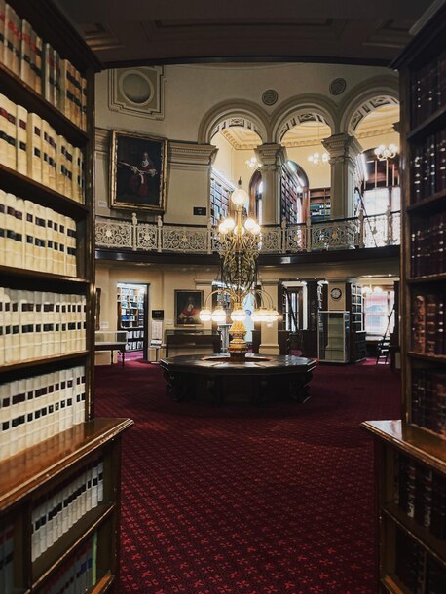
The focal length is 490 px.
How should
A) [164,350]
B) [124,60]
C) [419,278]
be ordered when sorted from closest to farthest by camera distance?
[419,278] → [124,60] → [164,350]

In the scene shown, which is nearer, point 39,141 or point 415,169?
point 39,141

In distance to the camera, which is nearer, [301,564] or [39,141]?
[39,141]

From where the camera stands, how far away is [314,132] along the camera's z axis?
713 inches

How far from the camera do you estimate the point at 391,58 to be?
10.8 feet

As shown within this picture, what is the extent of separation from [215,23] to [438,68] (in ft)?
4.44

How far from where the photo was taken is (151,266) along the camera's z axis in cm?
1450

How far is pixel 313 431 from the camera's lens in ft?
19.0

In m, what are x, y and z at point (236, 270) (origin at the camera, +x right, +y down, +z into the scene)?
(0.20, -0.42, 7.57)

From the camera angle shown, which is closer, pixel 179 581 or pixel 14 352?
pixel 14 352

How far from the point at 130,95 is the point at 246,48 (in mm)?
12221

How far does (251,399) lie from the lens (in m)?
7.33

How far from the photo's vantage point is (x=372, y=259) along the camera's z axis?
1287cm

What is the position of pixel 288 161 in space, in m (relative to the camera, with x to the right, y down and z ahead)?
(2.49, -5.14, 18.39)

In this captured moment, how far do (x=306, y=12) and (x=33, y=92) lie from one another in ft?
5.26

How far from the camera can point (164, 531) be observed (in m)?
3.20

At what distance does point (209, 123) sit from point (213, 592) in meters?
14.4

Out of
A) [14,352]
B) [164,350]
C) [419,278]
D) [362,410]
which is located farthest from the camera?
[164,350]

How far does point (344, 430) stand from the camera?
583cm

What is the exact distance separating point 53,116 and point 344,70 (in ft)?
44.6

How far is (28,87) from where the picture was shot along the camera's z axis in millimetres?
2040

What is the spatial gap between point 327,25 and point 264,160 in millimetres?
12419

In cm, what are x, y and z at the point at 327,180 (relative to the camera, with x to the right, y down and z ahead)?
(395, -439, 1833)
